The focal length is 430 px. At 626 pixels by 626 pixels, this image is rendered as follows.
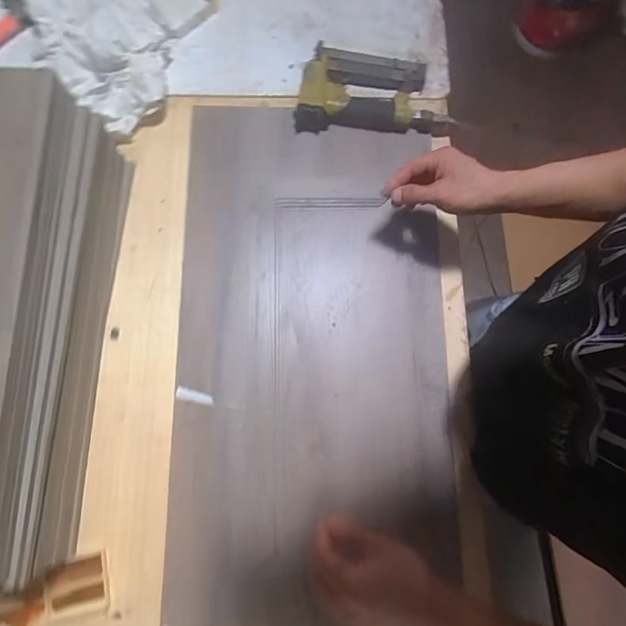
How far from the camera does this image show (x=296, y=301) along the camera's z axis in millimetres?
595

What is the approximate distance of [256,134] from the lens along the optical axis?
2.185ft

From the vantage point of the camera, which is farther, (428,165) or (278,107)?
(278,107)

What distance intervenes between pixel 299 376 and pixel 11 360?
392 millimetres

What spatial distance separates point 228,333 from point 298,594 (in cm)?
32.5

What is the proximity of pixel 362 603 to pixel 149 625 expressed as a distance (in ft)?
0.984

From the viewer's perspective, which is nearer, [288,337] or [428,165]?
[428,165]

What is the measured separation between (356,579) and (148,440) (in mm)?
326

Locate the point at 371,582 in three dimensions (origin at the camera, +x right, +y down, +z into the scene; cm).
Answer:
(5.4, 24.6, 39.0)

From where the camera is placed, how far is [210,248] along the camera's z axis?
1.930ft

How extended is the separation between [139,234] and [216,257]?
12.3cm

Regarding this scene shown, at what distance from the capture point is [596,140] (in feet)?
5.522

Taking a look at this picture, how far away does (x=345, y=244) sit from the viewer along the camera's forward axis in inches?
24.20

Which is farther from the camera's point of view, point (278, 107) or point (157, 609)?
point (278, 107)

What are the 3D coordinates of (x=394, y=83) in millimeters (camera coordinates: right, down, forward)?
(129, -365, 678)

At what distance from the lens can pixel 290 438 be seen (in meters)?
0.559

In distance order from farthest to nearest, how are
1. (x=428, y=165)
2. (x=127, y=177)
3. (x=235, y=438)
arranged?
(x=127, y=177) > (x=235, y=438) > (x=428, y=165)

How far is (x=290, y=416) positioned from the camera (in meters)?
0.565

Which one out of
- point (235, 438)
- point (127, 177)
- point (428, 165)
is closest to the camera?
point (428, 165)

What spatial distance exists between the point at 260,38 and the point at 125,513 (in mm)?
755

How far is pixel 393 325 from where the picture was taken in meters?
0.600

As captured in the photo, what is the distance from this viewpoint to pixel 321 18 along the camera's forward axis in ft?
2.363

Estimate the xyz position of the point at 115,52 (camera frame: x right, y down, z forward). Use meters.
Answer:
(-0.284, -0.373, 0.613)
